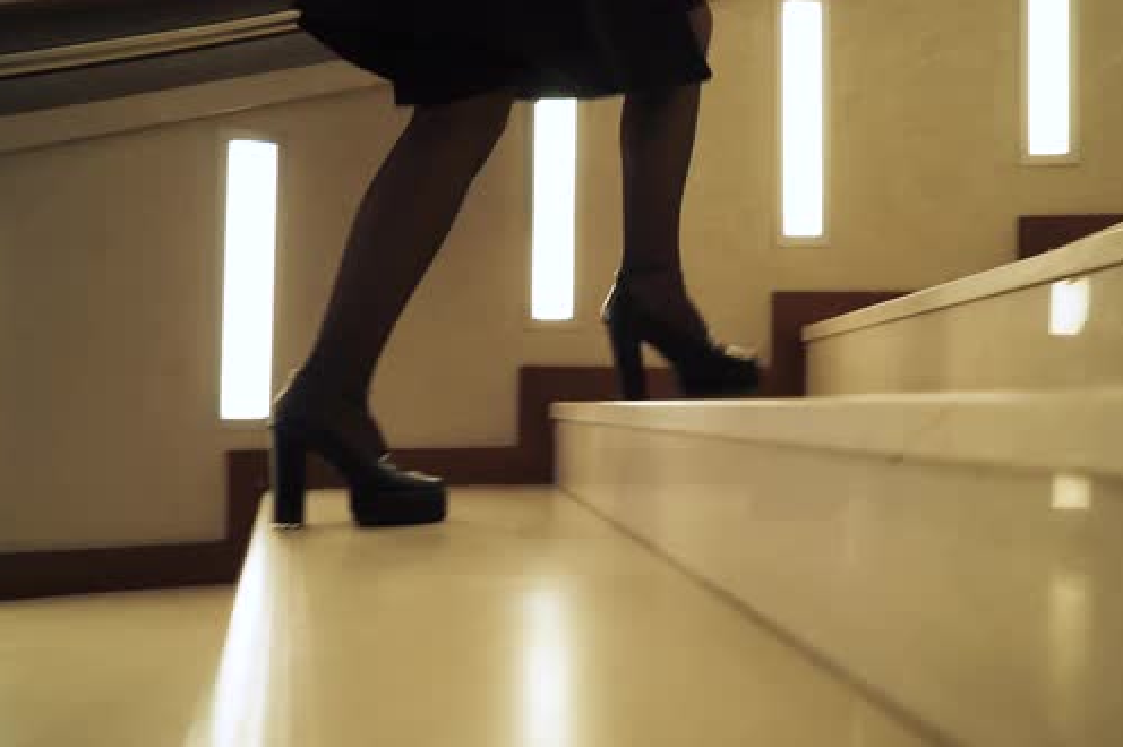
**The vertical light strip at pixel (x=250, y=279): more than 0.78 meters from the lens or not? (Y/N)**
Y

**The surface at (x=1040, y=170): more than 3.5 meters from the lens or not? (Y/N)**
N

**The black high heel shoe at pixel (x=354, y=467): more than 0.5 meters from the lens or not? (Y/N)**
Y

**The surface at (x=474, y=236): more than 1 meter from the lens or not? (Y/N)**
Y

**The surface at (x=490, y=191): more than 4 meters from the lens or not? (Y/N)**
N

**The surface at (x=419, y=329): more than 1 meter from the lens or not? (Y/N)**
Y

